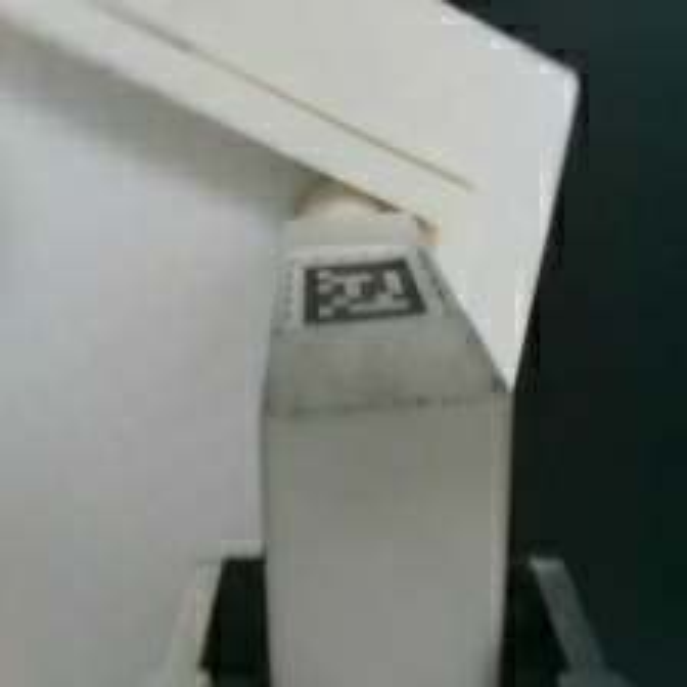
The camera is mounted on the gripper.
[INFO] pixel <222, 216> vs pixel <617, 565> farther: pixel <617, 565>
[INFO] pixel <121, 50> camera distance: 4.2 inches
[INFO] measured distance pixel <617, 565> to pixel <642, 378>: 1.6 inches
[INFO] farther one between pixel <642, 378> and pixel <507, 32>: pixel <642, 378>
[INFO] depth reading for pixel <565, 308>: 6.2 inches
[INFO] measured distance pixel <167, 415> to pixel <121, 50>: 2.6 inches
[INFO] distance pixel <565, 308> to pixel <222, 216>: 4.3 inches
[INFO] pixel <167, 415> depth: 5.9 inches
